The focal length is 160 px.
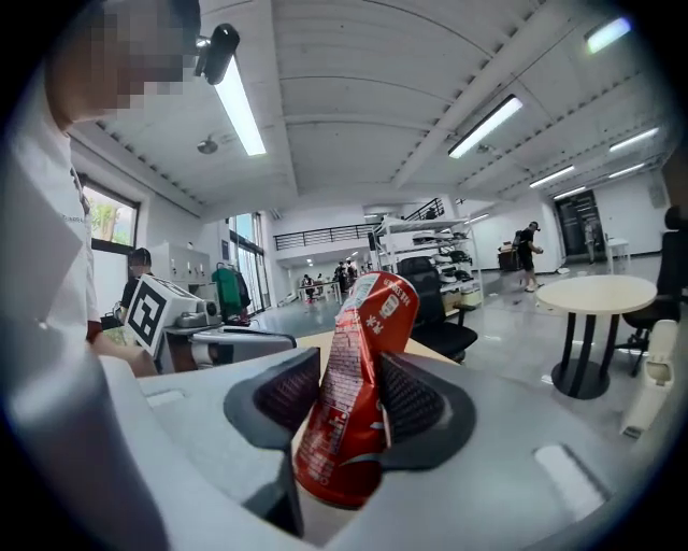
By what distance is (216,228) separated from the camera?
2.850 metres

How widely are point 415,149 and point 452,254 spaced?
1899 millimetres

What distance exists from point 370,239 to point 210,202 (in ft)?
9.975

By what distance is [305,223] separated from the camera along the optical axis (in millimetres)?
5128

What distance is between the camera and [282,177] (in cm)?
221.7

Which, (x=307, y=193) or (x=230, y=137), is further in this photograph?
(x=307, y=193)

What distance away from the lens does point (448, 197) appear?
310.9cm

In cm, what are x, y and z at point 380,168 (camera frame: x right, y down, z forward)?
(51.0, -169.9, 244.2)

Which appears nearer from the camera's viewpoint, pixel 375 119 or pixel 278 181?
pixel 375 119

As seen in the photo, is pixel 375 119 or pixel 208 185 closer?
pixel 375 119

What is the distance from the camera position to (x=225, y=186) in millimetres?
2011

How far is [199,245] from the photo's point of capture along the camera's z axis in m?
2.236

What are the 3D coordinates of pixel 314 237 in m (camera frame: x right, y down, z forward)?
(-1.147, -1.050, 5.144)

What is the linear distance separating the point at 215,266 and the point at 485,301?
18.213 feet

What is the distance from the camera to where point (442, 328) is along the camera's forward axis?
1.268 metres

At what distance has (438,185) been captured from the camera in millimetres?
3082

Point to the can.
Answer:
(355, 399)

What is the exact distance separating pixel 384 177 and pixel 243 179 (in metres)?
2.379
